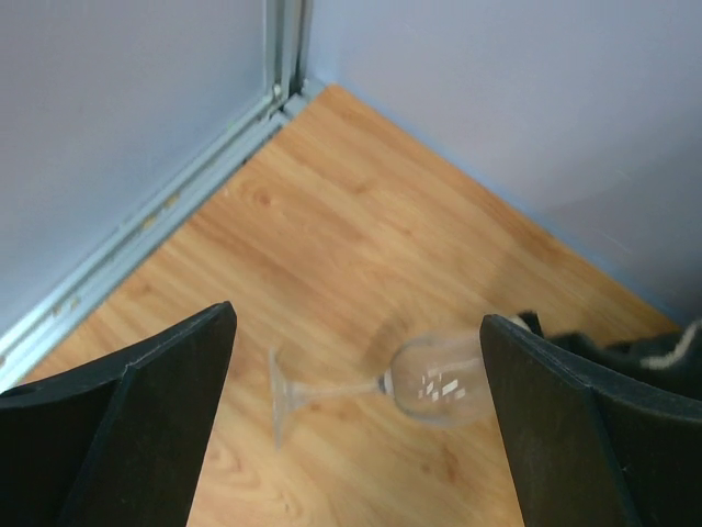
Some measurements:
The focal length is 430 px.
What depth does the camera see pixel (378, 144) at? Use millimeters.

~424 millimeters.

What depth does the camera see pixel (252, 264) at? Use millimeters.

~354 millimeters.

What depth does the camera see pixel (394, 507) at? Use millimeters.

~309 millimeters.

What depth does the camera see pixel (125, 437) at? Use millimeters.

~83 millimeters.

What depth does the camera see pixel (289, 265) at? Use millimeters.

~360 millimeters.

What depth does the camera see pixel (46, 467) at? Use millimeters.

~63 millimeters.

